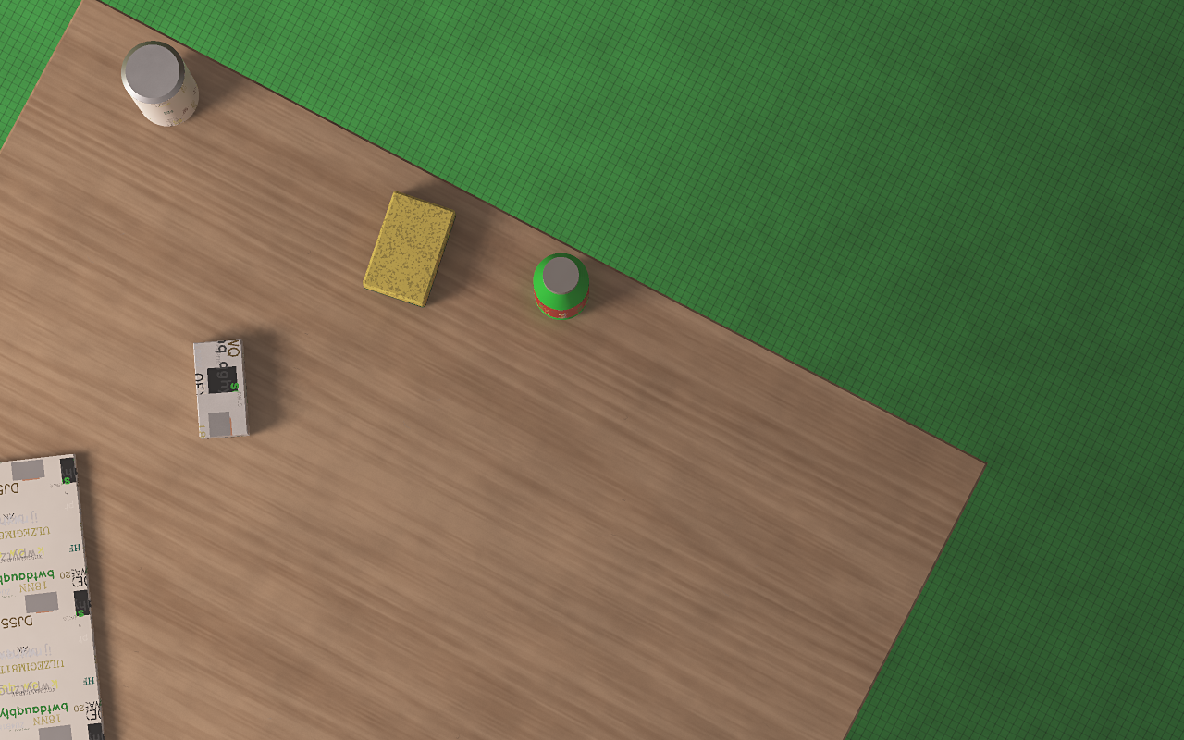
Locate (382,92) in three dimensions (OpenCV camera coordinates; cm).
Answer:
(-21.9, -28.9, 430.0)

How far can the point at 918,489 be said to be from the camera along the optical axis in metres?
3.526

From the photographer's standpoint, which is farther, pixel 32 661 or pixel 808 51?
pixel 808 51

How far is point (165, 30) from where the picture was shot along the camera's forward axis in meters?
4.306

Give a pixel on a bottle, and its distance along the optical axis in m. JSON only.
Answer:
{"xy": [561, 286], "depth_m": 3.403}

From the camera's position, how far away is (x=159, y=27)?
4306 millimetres

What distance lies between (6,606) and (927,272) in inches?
46.79

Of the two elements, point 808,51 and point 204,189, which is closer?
point 204,189

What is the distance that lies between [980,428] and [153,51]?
3.893 ft

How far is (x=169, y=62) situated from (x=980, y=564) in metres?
1.212

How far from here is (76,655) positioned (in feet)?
11.493

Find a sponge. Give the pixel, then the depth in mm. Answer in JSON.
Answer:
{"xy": [409, 249], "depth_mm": 3519}

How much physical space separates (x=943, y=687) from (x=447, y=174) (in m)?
0.740

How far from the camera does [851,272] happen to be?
14.055 feet

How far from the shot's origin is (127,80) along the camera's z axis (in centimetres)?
342.1

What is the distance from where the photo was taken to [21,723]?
3498 millimetres

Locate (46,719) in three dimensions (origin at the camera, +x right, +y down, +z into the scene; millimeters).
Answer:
(-463, 296, 3498)

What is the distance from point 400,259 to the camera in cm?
351.8

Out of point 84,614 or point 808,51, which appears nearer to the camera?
point 84,614
